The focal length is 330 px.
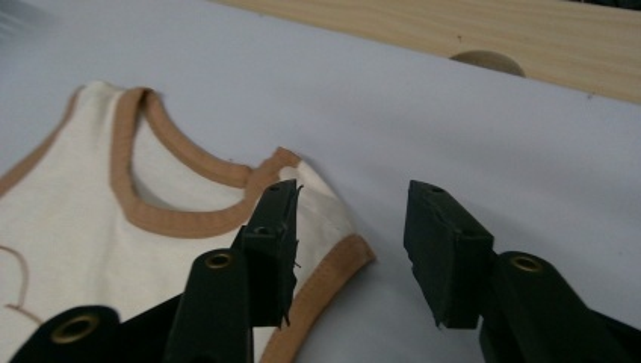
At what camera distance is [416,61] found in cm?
18.3

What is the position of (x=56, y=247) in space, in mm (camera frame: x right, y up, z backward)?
(-134, -34, -166)

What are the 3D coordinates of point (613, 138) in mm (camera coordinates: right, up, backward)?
(126, 19, -141)

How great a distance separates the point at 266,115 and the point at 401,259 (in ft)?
0.347

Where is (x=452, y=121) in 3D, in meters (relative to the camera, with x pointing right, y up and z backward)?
(0.065, 0.029, -0.160)

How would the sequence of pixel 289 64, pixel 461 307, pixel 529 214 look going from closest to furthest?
pixel 461 307 → pixel 529 214 → pixel 289 64

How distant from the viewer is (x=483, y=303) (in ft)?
0.232

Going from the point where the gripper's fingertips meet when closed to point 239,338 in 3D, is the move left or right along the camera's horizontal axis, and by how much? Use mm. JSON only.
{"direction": "left", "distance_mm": 21}

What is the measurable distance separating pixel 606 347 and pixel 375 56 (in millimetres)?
173

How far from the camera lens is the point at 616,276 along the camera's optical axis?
0.382 ft

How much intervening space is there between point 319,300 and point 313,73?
129 mm

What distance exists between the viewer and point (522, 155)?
145 millimetres

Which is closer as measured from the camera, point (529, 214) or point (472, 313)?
point (472, 313)

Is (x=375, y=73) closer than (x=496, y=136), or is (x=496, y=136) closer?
(x=496, y=136)

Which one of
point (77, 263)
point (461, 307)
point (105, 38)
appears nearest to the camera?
point (461, 307)

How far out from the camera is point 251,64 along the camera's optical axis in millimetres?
207

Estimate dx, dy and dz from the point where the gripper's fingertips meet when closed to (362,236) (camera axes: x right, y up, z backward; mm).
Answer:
(9, -17, -29)

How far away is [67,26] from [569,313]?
0.363 meters

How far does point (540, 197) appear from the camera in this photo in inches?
5.31

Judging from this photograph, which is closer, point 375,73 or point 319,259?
point 319,259

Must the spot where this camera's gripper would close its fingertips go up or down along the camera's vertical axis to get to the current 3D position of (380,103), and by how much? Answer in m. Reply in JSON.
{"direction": "up", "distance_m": 0.048}

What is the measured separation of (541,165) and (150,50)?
0.826 ft

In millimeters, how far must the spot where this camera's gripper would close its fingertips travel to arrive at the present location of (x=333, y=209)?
37

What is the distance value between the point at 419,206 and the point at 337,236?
59mm

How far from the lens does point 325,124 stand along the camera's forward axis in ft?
0.570

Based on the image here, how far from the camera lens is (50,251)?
6.52 inches

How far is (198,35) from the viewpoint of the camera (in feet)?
0.760
